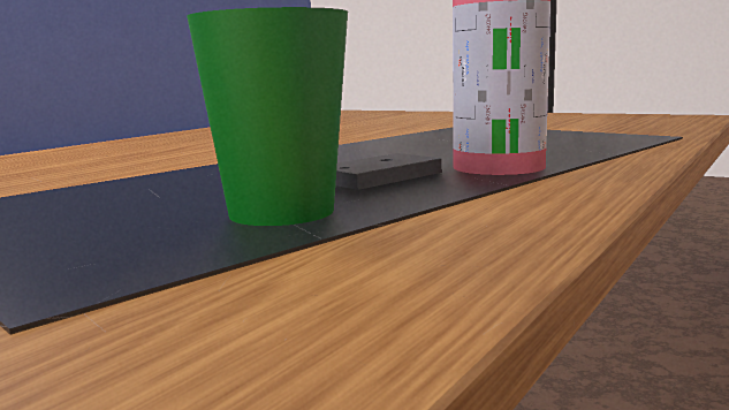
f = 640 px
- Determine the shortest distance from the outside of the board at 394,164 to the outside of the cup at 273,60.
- around 4.2cm
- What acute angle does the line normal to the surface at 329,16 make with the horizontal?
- around 7°
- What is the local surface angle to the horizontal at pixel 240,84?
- around 83°
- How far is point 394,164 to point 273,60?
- around 16.2cm
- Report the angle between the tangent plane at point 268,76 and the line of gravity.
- around 7°
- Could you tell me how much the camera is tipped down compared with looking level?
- around 13°
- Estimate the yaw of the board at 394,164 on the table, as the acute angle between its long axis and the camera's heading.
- around 49°
